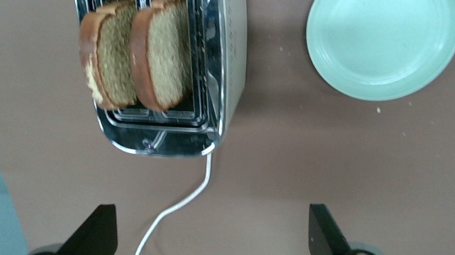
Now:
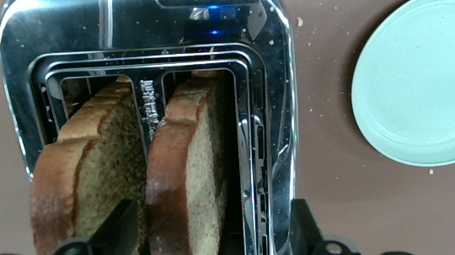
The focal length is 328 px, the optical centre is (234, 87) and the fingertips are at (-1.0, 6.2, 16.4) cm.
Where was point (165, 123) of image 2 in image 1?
[146, 6]
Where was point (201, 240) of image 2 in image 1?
[159, 70]
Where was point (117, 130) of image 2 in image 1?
[127, 18]
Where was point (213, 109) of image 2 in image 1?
[183, 14]
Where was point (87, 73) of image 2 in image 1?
out of view
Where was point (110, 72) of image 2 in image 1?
out of view
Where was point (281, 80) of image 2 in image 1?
out of view
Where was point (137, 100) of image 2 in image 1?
out of view
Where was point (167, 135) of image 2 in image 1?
[145, 9]
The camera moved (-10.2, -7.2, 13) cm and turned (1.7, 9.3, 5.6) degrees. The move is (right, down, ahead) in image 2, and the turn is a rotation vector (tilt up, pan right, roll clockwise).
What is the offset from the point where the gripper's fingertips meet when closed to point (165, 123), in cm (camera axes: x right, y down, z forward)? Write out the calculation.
In image 1: (146, 6)
Lens distortion: small
Corrected for the turn = (146, 6) rotated by (-1.7, -9.3, -5.6) degrees = (79, 24)
Shift in y = 24 − 123 = -99 px
Pixels from centre = 24 − 87 = -63 px
Depth = (focal length × move down − pixels from centre × move ahead) ÷ shift = (328 × (-7.2) − (-63) × 13) ÷ (-99) = (-2361.6 − (-819)) ÷ (-99) = -1542.6 ÷ (-99) = 15.6 cm
Right of the camera = (x − centre x) × depth ÷ focal length = (165 − 234) × 15.6 ÷ 328 = -3.3 cm
Down from the camera = (y − centre y) × depth ÷ focal length = (123 − 87) × 15.6 ÷ 328 = 1.7 cm
From the fingertips = (right, down, depth) − fingertips = (-3.3, 1.7, 15.6) − (-1.0, 6.2, 16.4) = (-2.3, -4.5, -0.8) cm
Between the fingers? no
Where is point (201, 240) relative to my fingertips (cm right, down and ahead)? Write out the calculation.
In image 1: (159, 70)
Lens distortion: small
Corrected for the turn = (159, 70) rotated by (-1.7, -9.3, -5.6) degrees = (100, 90)
Shift in y = 90 − 240 = -150 px
Pixels from centre = 90 − 87 = 3 px
Depth = (focal length × move down − pixels from centre × move ahead) ÷ shift = (328 × (-7.2) − 3 × 13) ÷ (-150) = (-2361.6 − 39) ÷ (-150) = -2400.6 ÷ (-150) = 16.0 cm
Right of the camera = (x − centre x) × depth ÷ focal length = (201 − 234) × 16.0 ÷ 328 = -1.6 cm
Down from the camera = (y − centre y) × depth ÷ focal length = (240 − 87) × 16.0 ÷ 328 = 7.5 cm
From the fingertips = (right, down, depth) − fingertips = (-1.6, 7.5, 16.0) − (-1.0, 6.2, 16.4) = (-0.6, 1.3, -0.4) cm
Between the fingers? maybe
